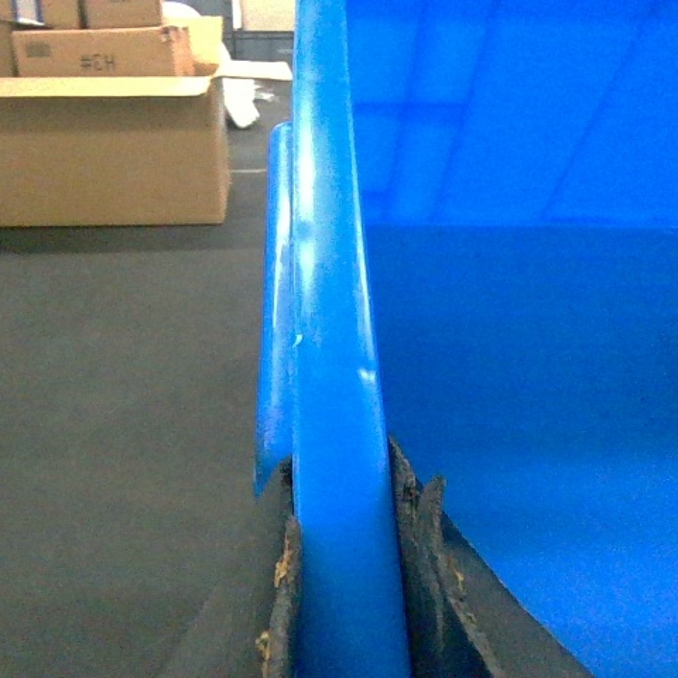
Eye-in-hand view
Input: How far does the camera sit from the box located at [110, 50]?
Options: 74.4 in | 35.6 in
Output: 35.6 in
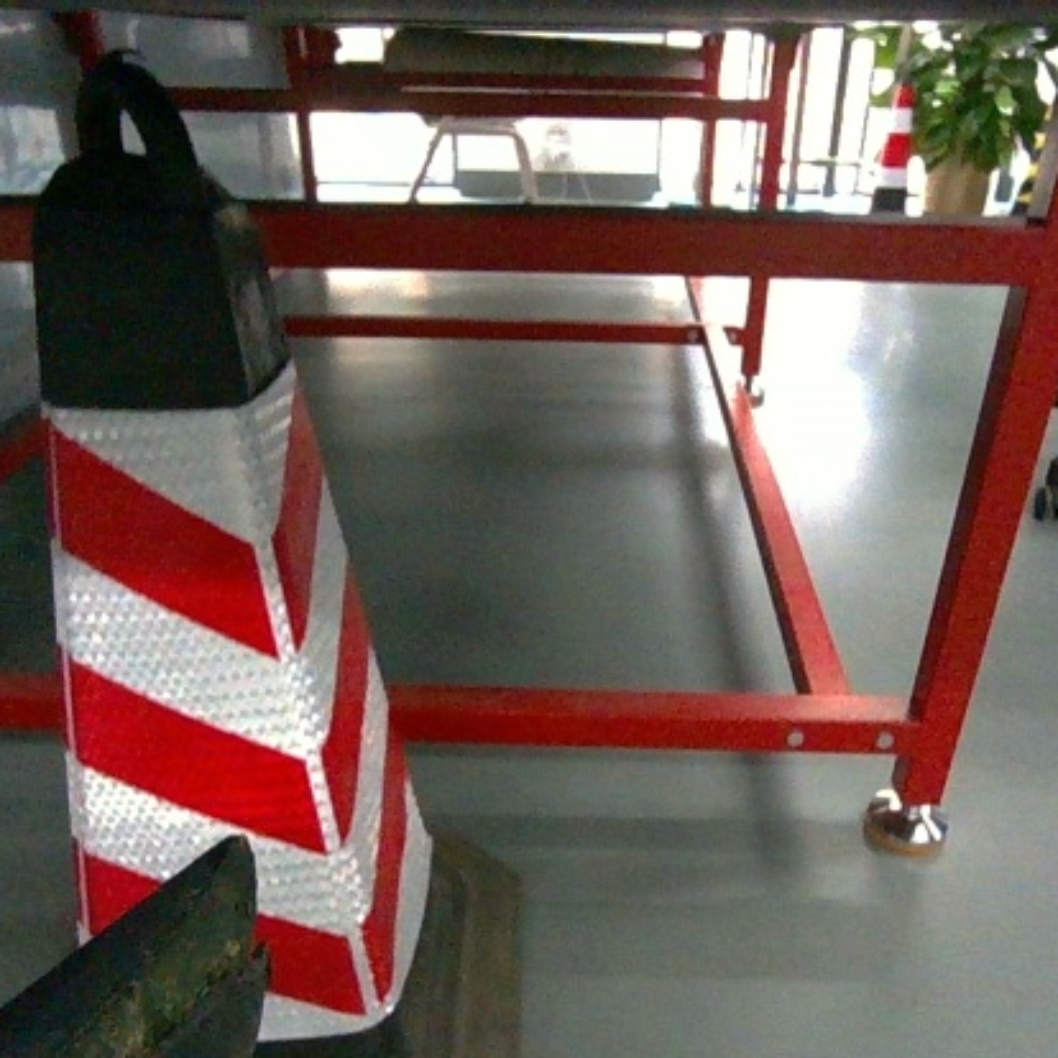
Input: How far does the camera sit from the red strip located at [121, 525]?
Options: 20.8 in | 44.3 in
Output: 20.8 in
